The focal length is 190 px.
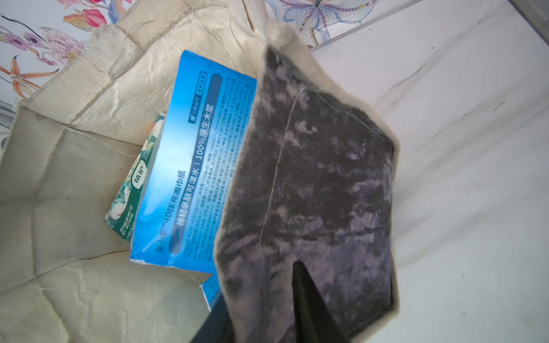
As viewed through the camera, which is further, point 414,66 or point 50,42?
point 50,42

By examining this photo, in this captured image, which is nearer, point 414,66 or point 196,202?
point 196,202

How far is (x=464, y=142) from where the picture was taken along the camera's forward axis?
251mm

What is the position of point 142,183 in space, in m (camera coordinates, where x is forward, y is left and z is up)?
(0.212, 0.139, -0.020)

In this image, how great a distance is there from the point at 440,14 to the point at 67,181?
1.846ft

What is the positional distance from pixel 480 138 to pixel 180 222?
1.167 ft

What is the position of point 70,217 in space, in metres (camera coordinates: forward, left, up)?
(0.190, 0.196, -0.049)

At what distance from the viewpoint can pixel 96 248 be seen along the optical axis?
20.4 cm

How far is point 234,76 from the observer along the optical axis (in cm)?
13.0

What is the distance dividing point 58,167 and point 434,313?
1.363ft

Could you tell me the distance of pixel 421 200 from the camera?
25.2 cm

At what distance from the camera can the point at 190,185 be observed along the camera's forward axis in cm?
12.5

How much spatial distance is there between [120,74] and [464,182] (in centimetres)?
39.9

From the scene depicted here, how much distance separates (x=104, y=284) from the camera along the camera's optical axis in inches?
7.43

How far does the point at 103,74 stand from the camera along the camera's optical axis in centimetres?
17.5

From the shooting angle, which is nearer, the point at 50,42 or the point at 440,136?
the point at 440,136

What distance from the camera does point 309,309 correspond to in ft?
0.215
